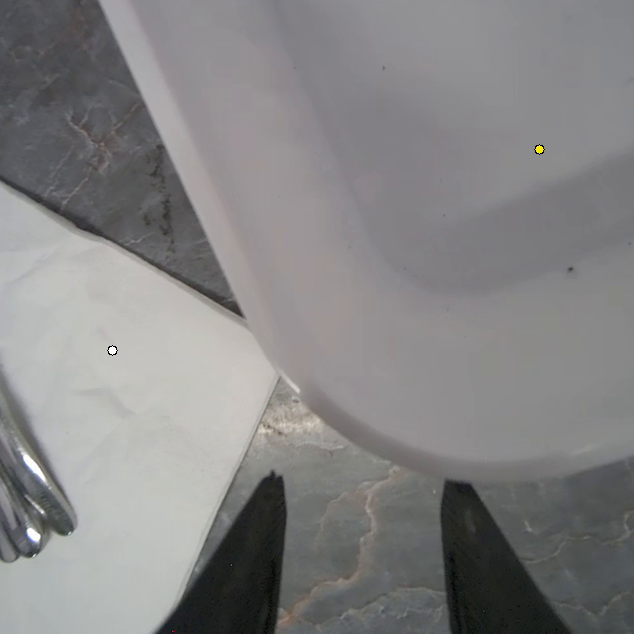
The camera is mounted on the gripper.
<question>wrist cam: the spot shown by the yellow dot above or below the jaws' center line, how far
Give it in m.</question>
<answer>up by 0.054m</answer>
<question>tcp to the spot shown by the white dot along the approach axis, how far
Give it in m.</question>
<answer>about 0.071m</answer>
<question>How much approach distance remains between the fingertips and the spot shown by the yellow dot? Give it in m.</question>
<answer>about 0.072m</answer>
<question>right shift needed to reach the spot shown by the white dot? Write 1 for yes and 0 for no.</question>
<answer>0</answer>
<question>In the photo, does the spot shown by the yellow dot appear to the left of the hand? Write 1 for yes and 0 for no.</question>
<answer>0</answer>
